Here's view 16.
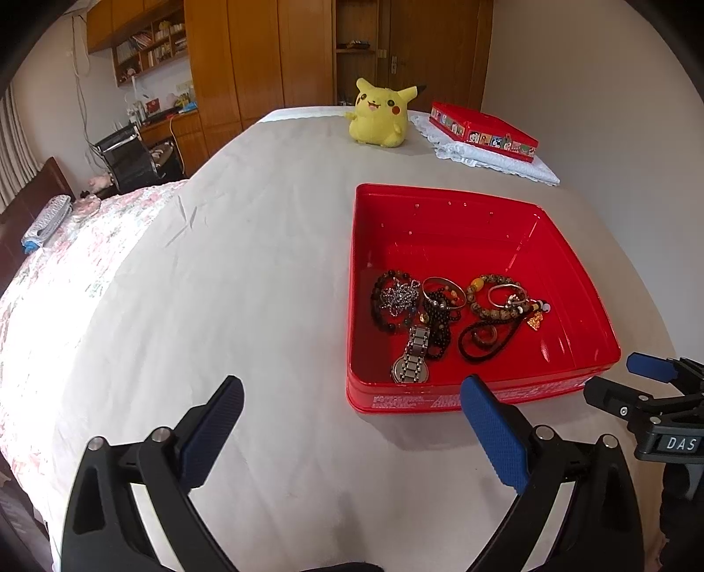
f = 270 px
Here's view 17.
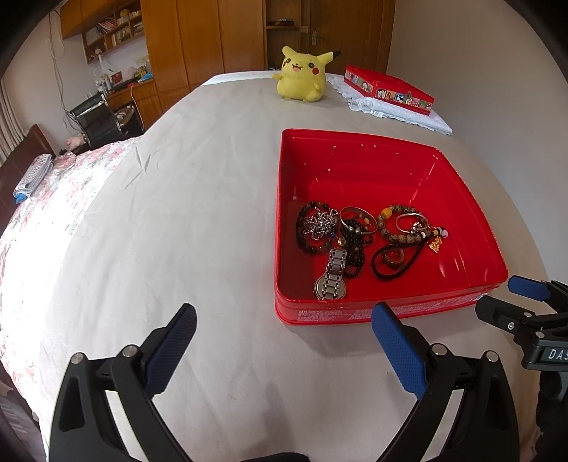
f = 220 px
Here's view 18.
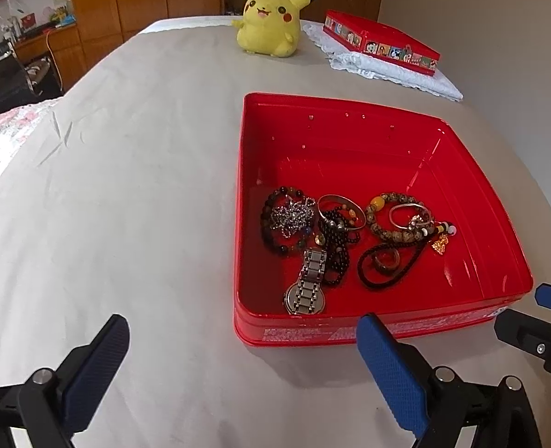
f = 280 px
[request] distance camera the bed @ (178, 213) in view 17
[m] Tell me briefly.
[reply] Roughly 0.265 metres from the viewpoint.
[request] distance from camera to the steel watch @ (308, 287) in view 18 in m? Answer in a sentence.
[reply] The steel watch @ (308, 287) in view 18 sits about 0.210 metres away.
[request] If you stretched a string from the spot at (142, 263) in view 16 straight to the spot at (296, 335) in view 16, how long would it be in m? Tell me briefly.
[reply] approx 0.281 metres
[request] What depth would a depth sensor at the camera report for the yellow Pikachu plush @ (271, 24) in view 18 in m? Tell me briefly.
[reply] Depth: 0.445 metres.
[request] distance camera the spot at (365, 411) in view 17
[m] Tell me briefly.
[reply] About 0.139 metres.
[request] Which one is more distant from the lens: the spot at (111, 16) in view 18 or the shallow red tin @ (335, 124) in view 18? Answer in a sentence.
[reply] My answer is the spot at (111, 16) in view 18.
